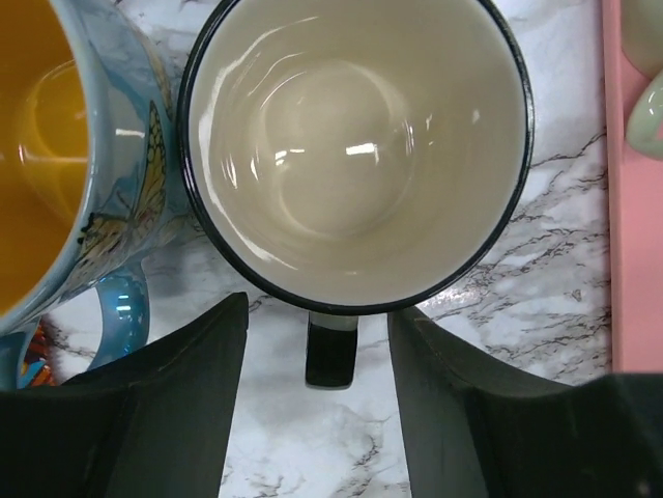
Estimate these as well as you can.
Suppose one were moved onto the camera's line of sight to the other, both keeping their distances. Which of the handle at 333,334 or the mug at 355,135 would be blocked?
(a) the handle
(b) the mug
(b) the mug
Cropping away the lower part of the picture bit by bit, which of the handle or the mug is the last to remain?
(a) the mug
(b) the handle
(a) the mug
Is the tray at 636,175 neither right of the centre nor in the exact middle of the photo?
(a) no
(b) yes
(a) no
Which vertical line of a 3x3 composition grid lies closer to the tray at 636,175: left or right?
(a) right
(b) left
(a) right
By the rule that equal-sized things look smaller with distance, which of two equal-sized objects at these positions would seem largest, the handle or the mug?
(a) the mug
(b) the handle
(b) the handle
